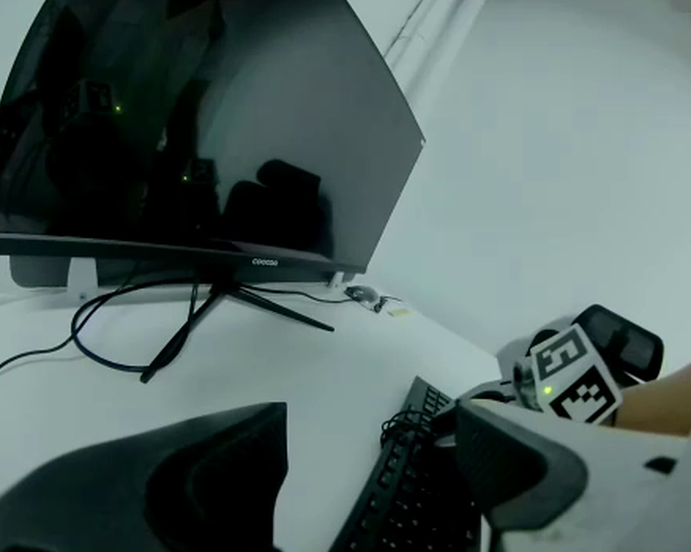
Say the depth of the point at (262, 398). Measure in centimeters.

25.2 centimeters

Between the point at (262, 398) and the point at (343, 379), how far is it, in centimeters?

13.1 centimeters

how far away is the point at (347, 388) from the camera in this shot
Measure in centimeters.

32.6 centimeters

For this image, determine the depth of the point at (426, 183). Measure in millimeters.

907 millimeters

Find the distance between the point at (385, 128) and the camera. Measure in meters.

0.392 meters

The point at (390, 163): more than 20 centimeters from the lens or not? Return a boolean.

true

